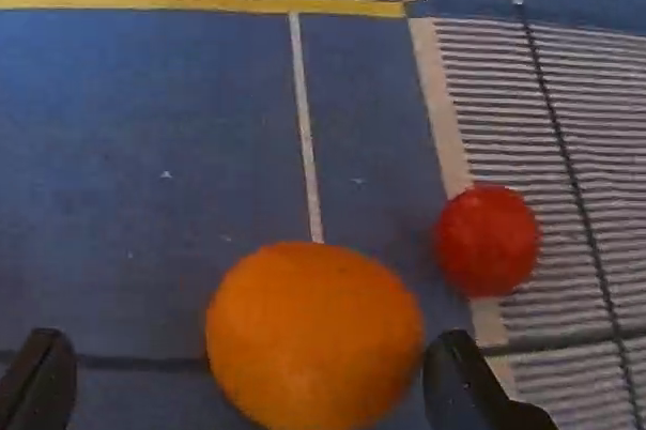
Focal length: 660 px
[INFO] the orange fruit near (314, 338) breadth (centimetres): 3.9
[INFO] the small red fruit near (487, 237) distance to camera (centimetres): 13.5
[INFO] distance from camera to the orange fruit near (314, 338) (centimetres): 10.9
